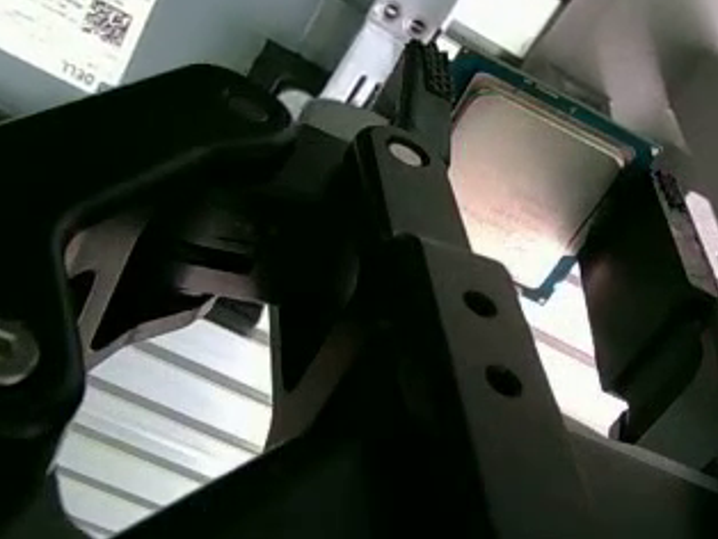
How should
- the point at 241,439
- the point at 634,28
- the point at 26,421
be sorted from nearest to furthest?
1. the point at 26,421
2. the point at 634,28
3. the point at 241,439

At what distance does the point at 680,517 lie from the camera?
0.083m

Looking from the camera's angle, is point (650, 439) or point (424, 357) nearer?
point (424, 357)

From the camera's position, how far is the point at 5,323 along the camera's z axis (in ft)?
0.240

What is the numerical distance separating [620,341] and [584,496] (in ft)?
0.220

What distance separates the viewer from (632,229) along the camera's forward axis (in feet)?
0.459

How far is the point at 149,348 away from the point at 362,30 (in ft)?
1.098

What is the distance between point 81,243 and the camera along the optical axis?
0.088 meters

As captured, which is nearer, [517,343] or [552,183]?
[517,343]

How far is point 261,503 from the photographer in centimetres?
7.0

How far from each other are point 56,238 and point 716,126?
30.5cm

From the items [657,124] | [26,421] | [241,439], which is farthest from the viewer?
[241,439]

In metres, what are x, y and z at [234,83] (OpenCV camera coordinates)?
(-0.015, -0.023, 0.111)

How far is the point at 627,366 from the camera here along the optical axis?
13.1cm

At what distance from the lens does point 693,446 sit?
0.103m

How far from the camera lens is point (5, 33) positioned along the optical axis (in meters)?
0.232

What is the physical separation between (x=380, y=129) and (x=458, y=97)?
0.028 metres

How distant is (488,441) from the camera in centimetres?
7.3

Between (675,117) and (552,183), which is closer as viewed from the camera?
(552,183)

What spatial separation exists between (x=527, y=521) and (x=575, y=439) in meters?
0.021

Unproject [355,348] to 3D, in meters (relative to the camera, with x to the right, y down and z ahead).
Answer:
(0.000, 0.008, 0.096)

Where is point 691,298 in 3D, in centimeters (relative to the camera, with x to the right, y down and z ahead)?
(4.6, 0.4, 12.0)

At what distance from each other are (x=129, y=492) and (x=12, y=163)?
51.8 centimetres
